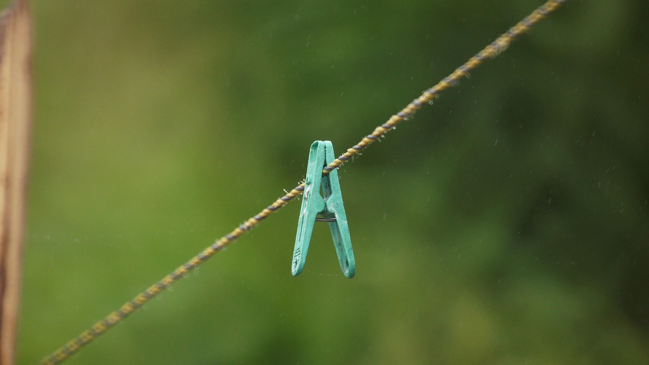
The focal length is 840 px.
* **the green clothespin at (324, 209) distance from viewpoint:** 46.0 cm.
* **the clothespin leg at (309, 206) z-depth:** 44.6 cm.
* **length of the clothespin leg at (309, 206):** 7.2 cm.
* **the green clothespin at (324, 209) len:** 7.5 cm.
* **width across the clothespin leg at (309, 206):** 1.2 cm.
